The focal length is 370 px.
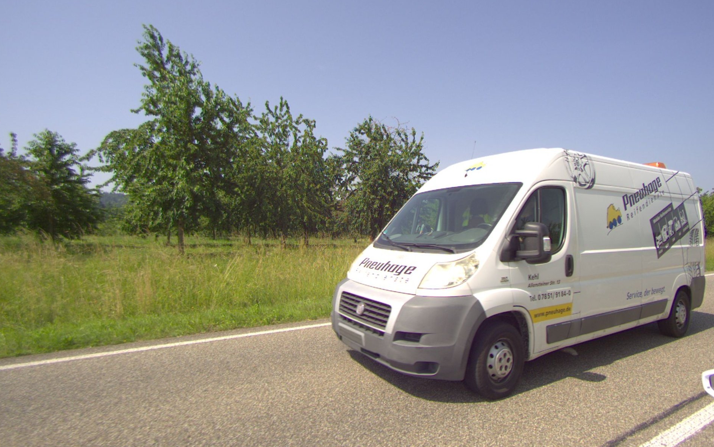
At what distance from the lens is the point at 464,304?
168 inches

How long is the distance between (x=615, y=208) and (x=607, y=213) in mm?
109

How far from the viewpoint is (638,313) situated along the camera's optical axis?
4794 millimetres

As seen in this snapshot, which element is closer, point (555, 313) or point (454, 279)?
point (555, 313)

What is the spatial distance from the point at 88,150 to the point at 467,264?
16.9 m

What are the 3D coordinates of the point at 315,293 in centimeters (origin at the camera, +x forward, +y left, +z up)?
(856, 96, -155)

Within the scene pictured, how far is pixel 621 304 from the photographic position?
4.53 meters

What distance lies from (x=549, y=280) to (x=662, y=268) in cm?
263

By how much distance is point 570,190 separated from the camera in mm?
4518

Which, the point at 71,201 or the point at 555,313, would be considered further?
the point at 71,201

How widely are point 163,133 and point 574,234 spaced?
1355cm

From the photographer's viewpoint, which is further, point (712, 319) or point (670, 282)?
point (712, 319)

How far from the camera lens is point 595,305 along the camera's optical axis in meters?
4.16

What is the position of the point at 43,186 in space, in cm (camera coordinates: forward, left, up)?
(1544, 1292, 145)

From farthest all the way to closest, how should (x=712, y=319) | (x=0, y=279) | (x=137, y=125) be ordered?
(x=137, y=125)
(x=0, y=279)
(x=712, y=319)

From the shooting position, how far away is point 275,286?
8667mm

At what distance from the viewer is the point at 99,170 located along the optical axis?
15.8 metres

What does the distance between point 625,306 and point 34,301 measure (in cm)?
878

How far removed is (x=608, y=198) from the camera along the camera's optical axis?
4.48 m

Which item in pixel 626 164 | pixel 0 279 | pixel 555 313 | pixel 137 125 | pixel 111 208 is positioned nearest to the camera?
pixel 555 313

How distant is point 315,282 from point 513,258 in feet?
18.3

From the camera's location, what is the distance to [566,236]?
160 inches

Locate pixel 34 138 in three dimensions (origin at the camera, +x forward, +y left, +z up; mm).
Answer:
(17248, 14867, 3775)
